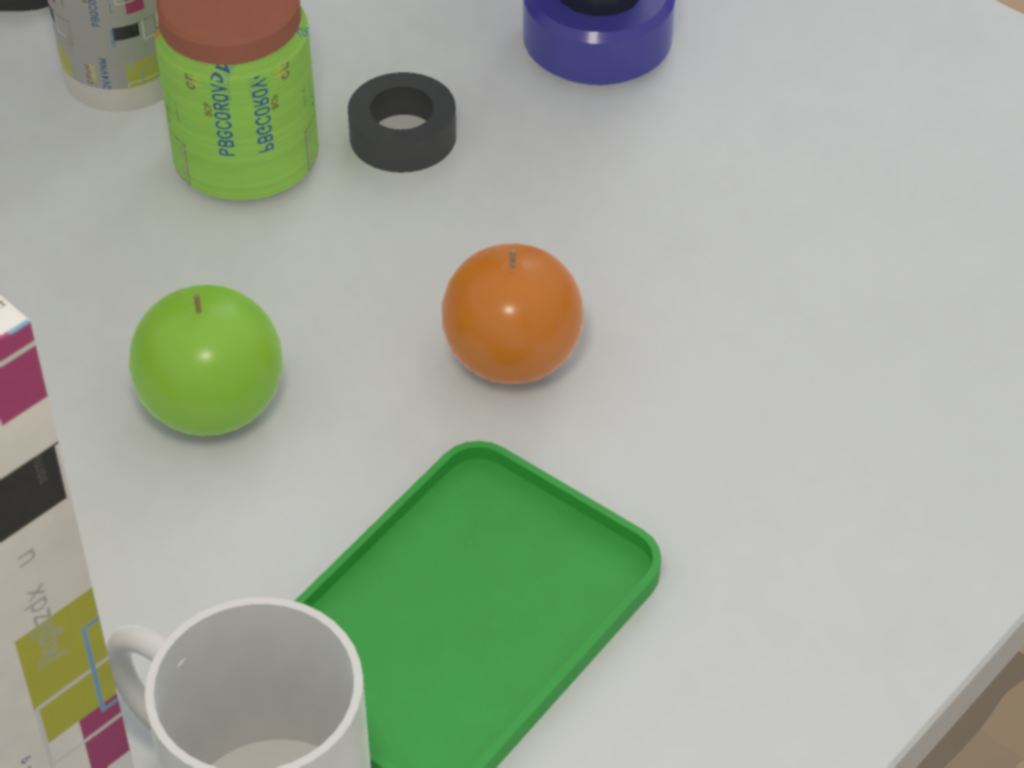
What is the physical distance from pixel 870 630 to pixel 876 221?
244 mm

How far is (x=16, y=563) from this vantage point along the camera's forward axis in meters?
0.696

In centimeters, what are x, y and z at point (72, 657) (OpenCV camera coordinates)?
(-14.5, 9.0, 74.6)

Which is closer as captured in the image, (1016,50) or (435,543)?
(435,543)

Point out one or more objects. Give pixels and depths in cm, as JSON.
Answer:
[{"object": "jar", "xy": [238, 94], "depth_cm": 105.0}, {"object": "tray", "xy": [480, 605], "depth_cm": 94.3}]

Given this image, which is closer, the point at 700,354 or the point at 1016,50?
the point at 700,354

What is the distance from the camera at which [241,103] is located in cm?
105.5

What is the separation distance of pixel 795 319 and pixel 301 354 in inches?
9.07

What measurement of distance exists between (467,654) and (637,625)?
0.072m

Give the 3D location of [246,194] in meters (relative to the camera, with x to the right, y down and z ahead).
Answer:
(-0.129, -0.092, 1.098)

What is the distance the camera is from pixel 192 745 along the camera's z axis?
869mm

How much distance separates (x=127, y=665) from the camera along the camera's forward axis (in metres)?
0.861

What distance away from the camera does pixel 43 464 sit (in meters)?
0.678

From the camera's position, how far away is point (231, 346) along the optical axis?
96.8 centimetres

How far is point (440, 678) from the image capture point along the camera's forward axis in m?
0.919

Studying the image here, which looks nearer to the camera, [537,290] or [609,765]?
[609,765]

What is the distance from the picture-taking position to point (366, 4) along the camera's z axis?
120.9cm

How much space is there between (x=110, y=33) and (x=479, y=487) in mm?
312
